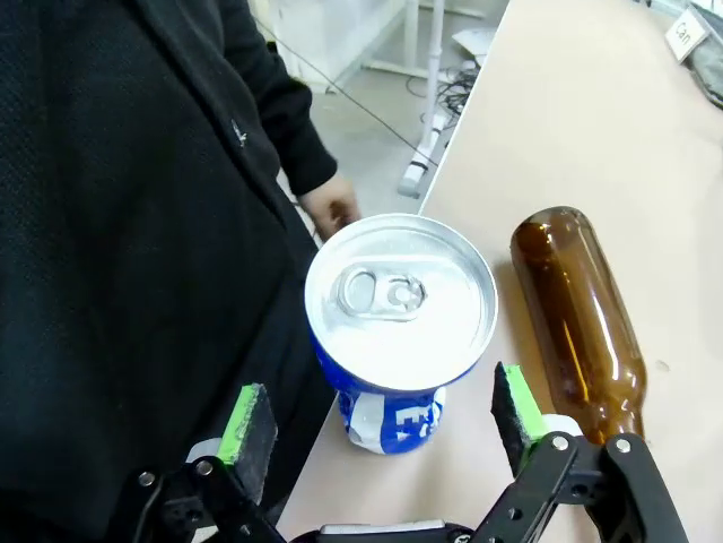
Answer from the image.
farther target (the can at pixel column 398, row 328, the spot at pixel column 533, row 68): The spot at pixel column 533, row 68
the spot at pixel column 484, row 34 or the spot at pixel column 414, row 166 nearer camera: The spot at pixel column 414, row 166
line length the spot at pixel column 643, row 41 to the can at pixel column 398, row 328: 26.7 in
